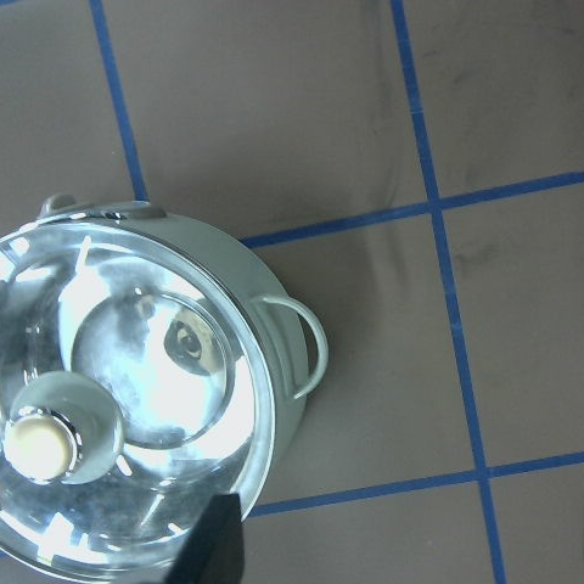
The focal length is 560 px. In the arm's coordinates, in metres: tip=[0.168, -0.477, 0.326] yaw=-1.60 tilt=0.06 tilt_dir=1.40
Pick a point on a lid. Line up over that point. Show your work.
Lid: pixel (125, 392)
Going straight down, the gripper lands at: (404, 327)
Gap right in the image ≈ -0.213 m
Gap up in the image ≈ -0.038 m
Image right, in the arm's axes = (cos(yaw), sin(yaw)) = (cos(-1.60), sin(-1.60)) = (-0.029, -1.000)
Image up, in the arm's axes = (-sin(yaw), cos(yaw)) = (1.000, -0.029)
Move = gap right × image right + gap up × image up = -0.213 × (-0.029, -1.000) + (-0.038) × (1.000, -0.029) = (-0.032, 0.214) m
New position = tip + move = (0.168, -0.477) + (-0.032, 0.214) = (0.136, -0.263) m
Distance to move = √((-0.032)² + 0.214²) = 0.216 m
Lined up before the move (within 0.02 m)? 0.216 ≥ 0.02, so no
